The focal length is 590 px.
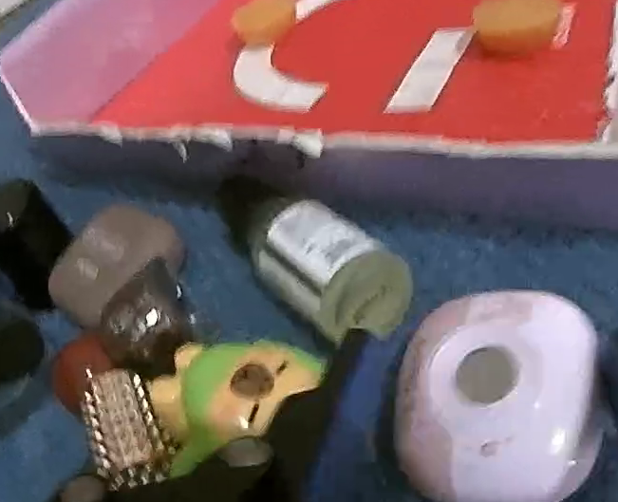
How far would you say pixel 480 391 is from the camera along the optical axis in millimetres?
107

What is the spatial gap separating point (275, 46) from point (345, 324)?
0.647 feet

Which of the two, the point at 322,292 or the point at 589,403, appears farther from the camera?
the point at 322,292

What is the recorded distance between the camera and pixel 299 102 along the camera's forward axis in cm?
25.0

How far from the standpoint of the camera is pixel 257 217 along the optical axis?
0.180 metres

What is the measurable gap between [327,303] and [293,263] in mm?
16

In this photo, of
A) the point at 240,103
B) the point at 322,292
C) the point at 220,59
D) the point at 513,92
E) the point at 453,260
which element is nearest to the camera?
the point at 322,292

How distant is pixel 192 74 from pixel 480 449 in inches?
10.29

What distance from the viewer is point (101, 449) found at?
14.5 cm

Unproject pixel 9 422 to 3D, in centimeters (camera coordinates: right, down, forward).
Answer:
(-11.6, 6.3, 19.1)

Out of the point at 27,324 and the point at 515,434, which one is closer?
the point at 515,434

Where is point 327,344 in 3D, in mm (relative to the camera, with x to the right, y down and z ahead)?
(5, 26, 164)

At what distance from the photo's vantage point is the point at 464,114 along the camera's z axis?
202 mm

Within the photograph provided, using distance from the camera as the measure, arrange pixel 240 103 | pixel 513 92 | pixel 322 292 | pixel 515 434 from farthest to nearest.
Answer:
pixel 240 103, pixel 513 92, pixel 322 292, pixel 515 434

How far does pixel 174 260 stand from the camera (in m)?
0.198

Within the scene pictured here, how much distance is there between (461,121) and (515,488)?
13.7 centimetres

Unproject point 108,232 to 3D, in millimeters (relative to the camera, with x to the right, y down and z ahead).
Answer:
(-75, -5, 208)

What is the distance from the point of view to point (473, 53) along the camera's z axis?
23.1cm

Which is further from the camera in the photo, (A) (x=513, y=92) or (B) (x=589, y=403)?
(A) (x=513, y=92)

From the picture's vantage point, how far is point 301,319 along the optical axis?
0.174 m

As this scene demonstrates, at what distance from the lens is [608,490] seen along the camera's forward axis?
0.357 ft

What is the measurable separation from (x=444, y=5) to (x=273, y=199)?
0.158 meters

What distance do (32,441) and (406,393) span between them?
0.460ft
